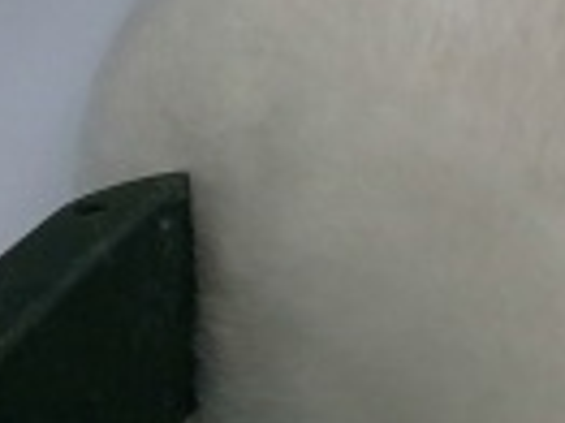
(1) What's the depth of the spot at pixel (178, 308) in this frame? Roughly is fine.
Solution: 10 cm
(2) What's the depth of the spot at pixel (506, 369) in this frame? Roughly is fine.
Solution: 9 cm
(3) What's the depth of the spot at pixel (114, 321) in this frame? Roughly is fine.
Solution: 8 cm
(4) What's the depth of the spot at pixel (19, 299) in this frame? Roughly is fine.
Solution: 7 cm
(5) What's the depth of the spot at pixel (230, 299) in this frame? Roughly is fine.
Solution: 10 cm
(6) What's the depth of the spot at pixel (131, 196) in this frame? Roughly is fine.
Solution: 9 cm
